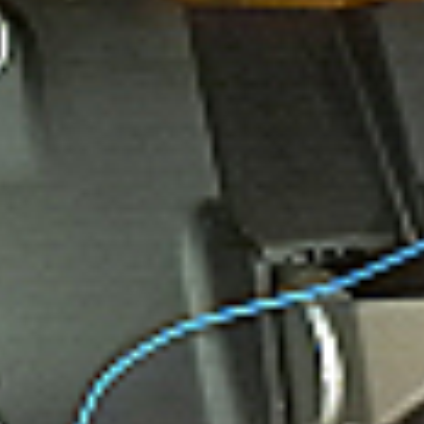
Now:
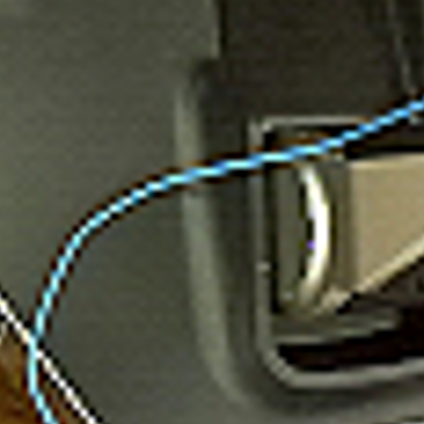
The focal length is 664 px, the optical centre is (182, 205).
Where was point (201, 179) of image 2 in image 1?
[213, 325]
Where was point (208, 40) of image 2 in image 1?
[208, 182]
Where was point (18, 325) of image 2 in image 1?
out of view
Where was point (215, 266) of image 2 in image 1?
[231, 404]
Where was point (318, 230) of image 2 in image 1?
[327, 365]
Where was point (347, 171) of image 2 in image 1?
[353, 310]
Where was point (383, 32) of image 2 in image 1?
[370, 158]
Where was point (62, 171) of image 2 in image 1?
[77, 322]
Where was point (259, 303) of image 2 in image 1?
out of view
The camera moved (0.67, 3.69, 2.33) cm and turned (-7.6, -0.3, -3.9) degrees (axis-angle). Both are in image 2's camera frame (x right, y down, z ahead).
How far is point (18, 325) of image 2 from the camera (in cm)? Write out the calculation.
Match in image 1: out of view, so can't triangulate
Estimated depth ≈ 40.4 cm
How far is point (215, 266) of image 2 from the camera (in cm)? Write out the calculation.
Match in image 1: (231, 404)
Lens distortion: small
Without the rotation = (231, 404) rotated by (7.6, 0.3, 3.9) degrees = (223, 314)
Parallax in y = 314 - 266 = 48 px
Pixels from centre = 314 - 205 = 109 px
Depth = (focal length × move down - pixels from centre × move ahead) / parallax = (664 × 3.69 - 109 × 2.33) / 48 = (2450.16 - 253.97) / 48 = 2196.19 / 48 = 45.8 cm
